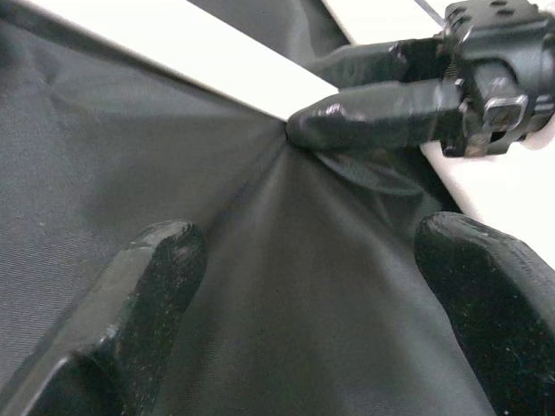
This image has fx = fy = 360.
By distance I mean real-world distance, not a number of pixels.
Between the spot at pixel (62, 72) and the spot at pixel (188, 233), the distance is 3.2in.
Between the spot at pixel (188, 233) and the spot at pixel (480, 150), the one that comes first in depth is the spot at pixel (188, 233).
The z-distance from the camera to the spot at pixel (454, 67) is 5.3in.
From the camera's viewpoint, the farther of the spot at pixel (62, 72) and the spot at pixel (330, 148) is the spot at pixel (330, 148).
The actual distance between the spot at pixel (454, 67) and the spot at pixel (330, 148) is close to 2.2in.
Looking through the camera, the spot at pixel (460, 93) is about 5.1in away.
